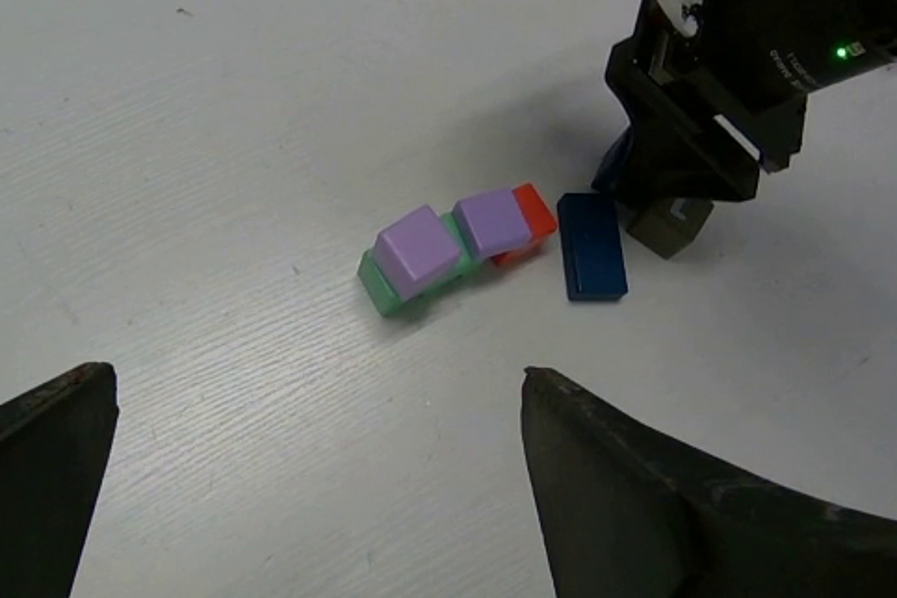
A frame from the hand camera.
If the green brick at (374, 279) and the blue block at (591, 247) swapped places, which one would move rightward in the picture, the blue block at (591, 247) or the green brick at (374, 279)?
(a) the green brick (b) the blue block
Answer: (a)
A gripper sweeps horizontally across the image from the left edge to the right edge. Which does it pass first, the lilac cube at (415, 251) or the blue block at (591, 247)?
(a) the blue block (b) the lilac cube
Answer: (b)
